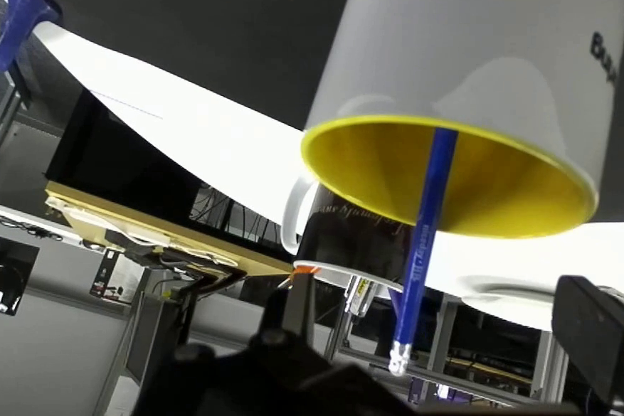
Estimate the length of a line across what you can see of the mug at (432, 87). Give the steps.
True span: about 7.1 cm
Edges: (324, 70), (610, 116)
Apparent span = sqrt((610 - 324)^2 + (116 - 70)^2) = 290 px
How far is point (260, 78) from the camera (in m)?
0.308
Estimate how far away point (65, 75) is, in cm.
241.5
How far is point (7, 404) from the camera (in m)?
3.374
